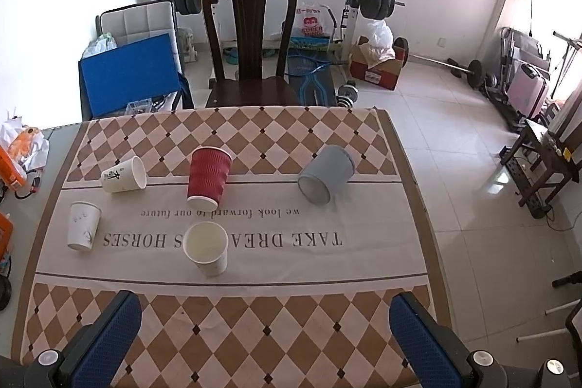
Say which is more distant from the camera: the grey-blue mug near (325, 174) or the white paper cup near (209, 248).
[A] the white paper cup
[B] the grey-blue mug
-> [B] the grey-blue mug
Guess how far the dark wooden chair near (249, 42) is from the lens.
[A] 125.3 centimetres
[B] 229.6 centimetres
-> [A] 125.3 centimetres
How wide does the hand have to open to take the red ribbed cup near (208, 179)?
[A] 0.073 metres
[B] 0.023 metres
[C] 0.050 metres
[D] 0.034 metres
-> [A] 0.073 metres
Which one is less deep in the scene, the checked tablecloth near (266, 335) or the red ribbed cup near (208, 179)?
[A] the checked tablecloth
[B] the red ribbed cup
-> [A] the checked tablecloth
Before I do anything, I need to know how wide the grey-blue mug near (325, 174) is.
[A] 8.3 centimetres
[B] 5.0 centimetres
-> [A] 8.3 centimetres
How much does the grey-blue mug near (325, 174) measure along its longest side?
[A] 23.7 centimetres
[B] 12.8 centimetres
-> [B] 12.8 centimetres
